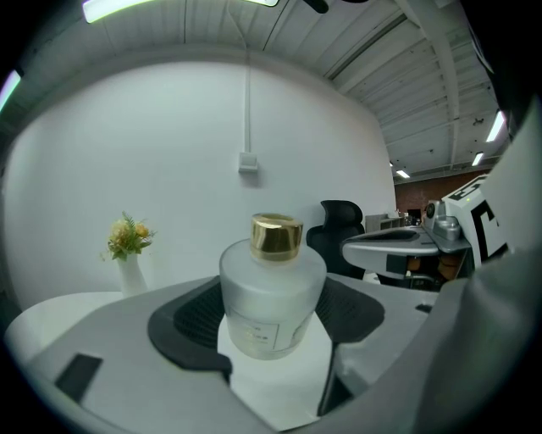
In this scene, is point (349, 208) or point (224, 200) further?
point (349, 208)

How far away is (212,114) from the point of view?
1.640 feet

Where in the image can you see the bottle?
(272,292)

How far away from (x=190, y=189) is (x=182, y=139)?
24.1 centimetres

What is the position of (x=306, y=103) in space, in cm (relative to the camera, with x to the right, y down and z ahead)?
(26.9, -82.1, 73.3)

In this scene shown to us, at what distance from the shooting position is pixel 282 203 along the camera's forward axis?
61.4 cm

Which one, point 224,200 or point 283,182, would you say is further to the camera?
point 283,182

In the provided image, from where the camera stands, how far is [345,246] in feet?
0.438

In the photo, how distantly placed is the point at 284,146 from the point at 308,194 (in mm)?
294

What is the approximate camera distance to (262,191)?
582 mm

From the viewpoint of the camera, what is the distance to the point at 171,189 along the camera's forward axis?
0.436 meters

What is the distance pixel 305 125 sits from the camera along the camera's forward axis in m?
0.700

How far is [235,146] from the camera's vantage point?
0.542 meters

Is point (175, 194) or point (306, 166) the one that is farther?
point (306, 166)

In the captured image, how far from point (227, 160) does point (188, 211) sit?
0.275 meters

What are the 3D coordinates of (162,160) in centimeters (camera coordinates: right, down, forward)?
(-45.7, -23.5, 41.8)

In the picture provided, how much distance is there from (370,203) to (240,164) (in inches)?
42.76

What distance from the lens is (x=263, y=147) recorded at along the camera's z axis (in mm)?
590
